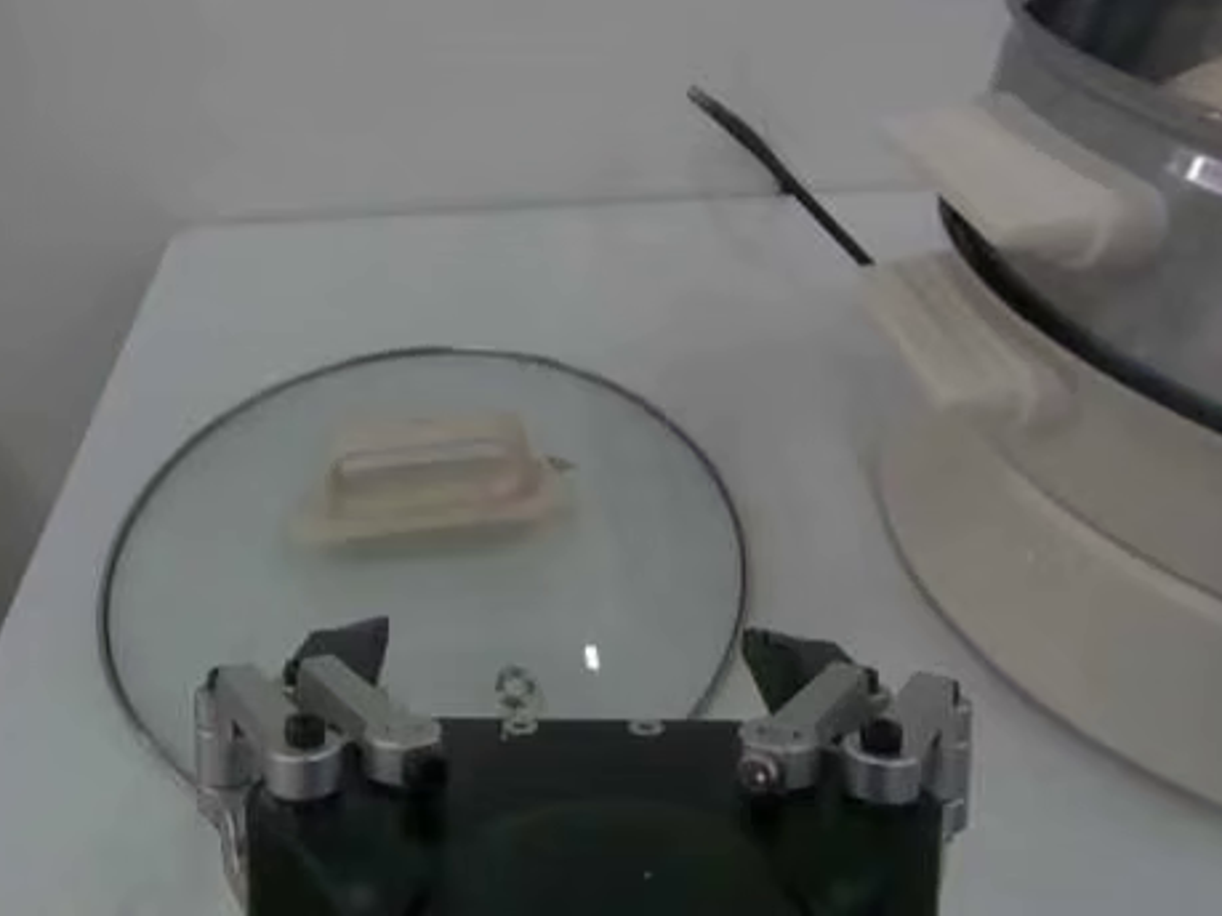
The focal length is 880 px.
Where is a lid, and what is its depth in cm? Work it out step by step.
Location: (467, 496)
Opposite edges: (106, 581), (733, 513)
Span in pixels = √((733 - 106)² + (581 - 513)²) = 631 px
True span ≈ 27.7 cm
Depth = focal length · true span / span in pixels = 880 · 27.7 / 631 = 38.6 cm
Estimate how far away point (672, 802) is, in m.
0.141
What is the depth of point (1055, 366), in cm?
26.8
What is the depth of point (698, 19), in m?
0.561
